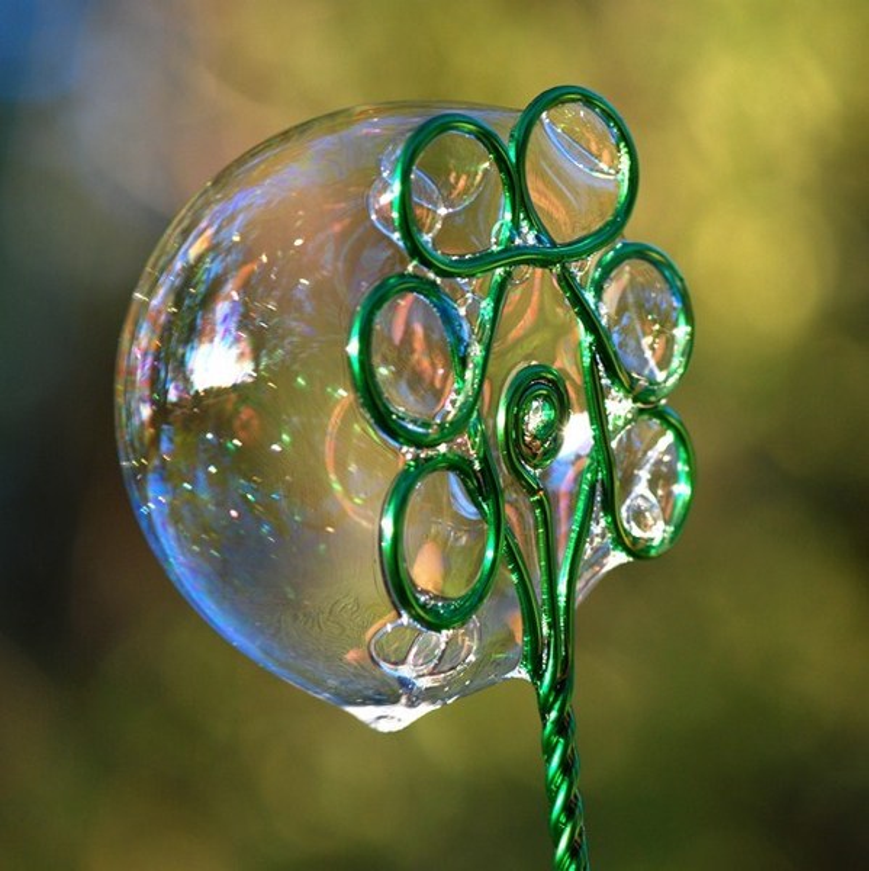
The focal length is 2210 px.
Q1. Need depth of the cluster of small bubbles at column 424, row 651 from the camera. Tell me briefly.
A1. 10.3 inches.

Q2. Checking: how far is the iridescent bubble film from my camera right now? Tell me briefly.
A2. The camera is 10.3 inches from the iridescent bubble film.

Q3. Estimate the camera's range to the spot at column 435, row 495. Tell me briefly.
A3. Looks like 10.1 inches.

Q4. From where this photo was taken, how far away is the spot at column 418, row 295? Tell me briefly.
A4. 9.9 inches or so.

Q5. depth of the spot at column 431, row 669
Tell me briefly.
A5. That's 10.4 inches.

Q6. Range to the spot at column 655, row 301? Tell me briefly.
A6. It's 11.4 inches away.

